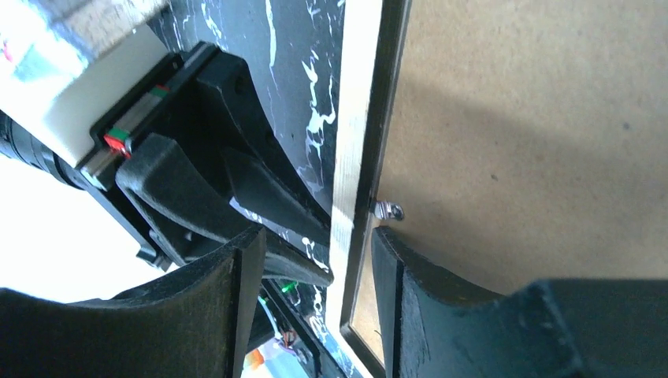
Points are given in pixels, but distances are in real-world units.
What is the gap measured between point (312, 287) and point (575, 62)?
0.261m

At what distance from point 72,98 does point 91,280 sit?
0.651 metres

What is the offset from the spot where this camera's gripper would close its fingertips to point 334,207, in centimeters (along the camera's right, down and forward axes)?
(0.8, -1.1, 0.7)

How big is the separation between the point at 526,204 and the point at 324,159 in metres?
0.116

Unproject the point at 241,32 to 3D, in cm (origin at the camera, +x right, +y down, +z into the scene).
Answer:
(-5.7, -9.9, 20.9)

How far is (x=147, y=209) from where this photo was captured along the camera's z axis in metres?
0.130

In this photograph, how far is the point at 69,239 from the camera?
1.817ft

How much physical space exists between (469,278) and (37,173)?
1.950ft

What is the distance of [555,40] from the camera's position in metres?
0.070

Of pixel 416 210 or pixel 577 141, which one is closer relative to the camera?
pixel 577 141

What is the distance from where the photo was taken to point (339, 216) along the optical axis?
0.514 feet

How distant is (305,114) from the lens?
0.612 ft

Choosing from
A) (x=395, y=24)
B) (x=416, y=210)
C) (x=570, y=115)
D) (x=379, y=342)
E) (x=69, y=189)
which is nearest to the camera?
(x=570, y=115)

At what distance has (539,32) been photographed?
0.071 m

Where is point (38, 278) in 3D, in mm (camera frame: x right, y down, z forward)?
(-487, 141, 554)

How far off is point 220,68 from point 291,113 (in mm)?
64

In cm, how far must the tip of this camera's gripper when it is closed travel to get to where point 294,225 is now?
5.5

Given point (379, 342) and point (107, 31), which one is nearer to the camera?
point (107, 31)

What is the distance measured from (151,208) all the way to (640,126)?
0.483 feet

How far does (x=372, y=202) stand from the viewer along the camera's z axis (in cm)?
14.4

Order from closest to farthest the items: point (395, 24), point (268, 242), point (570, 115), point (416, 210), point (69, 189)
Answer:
point (570, 115) < point (395, 24) < point (416, 210) < point (268, 242) < point (69, 189)

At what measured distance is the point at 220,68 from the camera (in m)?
0.139

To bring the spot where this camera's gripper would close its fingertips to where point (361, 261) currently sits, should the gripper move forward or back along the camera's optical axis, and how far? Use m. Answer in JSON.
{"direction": "forward", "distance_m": 0.025}

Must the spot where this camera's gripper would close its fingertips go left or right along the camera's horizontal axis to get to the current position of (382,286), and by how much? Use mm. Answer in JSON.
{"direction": "right", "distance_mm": 24}

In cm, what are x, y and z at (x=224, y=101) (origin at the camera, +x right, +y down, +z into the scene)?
(-4.5, -3.7, 13.8)

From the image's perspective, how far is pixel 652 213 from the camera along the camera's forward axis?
2.69 inches

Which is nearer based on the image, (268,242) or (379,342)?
(268,242)
